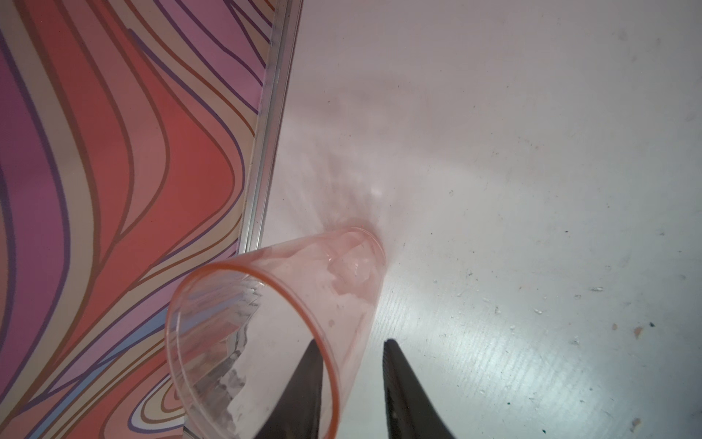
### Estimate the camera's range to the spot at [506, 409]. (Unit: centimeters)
19.9

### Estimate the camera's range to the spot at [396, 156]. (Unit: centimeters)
20.3

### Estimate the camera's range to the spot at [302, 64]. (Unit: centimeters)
21.9

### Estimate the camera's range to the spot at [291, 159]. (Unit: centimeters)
23.5

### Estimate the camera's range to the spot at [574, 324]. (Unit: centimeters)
17.6

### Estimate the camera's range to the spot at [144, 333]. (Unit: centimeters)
24.7

